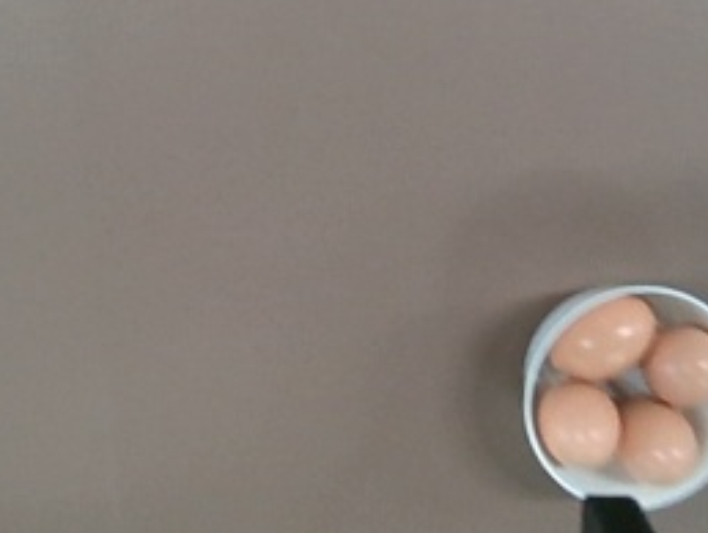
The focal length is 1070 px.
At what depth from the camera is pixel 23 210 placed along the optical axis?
54.6cm

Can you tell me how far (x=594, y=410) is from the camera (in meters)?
0.550

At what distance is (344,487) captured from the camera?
0.599 meters

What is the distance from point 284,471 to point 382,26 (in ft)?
0.804

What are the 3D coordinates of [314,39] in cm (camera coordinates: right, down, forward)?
(-2.0, -11.7, 53.7)

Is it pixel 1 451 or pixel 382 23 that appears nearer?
pixel 382 23

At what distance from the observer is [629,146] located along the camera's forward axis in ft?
1.856

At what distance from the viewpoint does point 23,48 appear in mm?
526

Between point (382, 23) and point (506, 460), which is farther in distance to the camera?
point (506, 460)

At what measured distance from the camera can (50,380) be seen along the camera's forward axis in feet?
1.869

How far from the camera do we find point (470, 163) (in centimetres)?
56.0

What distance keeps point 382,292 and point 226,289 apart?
0.272 ft

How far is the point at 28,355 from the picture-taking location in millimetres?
565

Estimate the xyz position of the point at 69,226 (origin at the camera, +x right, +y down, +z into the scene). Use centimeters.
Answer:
(-14.7, -2.1, 55.0)

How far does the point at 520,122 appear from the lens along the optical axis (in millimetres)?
557

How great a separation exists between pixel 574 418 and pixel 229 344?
0.183m

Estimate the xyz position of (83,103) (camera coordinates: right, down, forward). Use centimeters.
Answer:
(-13.8, -8.4, 53.5)

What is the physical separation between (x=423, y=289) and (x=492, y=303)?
38 millimetres

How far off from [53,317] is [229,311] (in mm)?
91

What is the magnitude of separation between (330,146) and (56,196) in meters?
0.144
